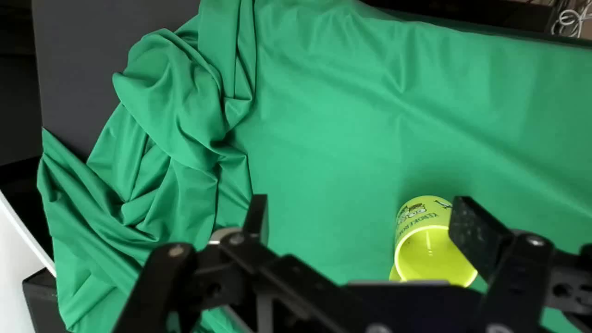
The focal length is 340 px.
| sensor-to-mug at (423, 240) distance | 46 centimetres |
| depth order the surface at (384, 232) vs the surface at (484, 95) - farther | the surface at (384, 232) |
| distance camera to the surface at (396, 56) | 41 centimetres |
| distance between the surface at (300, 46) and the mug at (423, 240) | 31 centimetres |
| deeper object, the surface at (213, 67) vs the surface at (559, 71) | the surface at (213, 67) |
